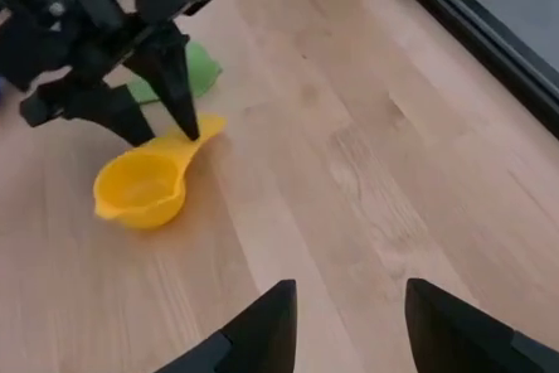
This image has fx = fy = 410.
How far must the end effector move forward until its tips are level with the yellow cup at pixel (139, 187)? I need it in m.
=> Projected onto the approach axis, the distance from the fingertips to the yellow cup at pixel (139, 187) comes to 0.230 metres.
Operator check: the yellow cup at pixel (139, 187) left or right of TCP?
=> In this image, the yellow cup at pixel (139, 187) sits on the gripper's left.
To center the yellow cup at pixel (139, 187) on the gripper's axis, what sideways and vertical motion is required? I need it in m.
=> Aligning the claw with the yellow cup at pixel (139, 187) in the gripper frame takes 0.153 metres left and 0.032 metres down.
